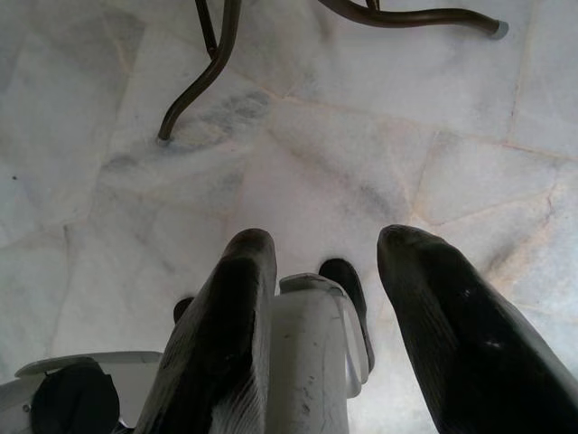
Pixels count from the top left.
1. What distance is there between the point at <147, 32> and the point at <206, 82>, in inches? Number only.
13.1
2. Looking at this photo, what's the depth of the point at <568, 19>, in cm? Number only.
58.1
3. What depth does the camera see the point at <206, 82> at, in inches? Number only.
23.5
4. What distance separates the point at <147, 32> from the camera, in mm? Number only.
805
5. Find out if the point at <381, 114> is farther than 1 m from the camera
no
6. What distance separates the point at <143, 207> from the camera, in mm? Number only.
750
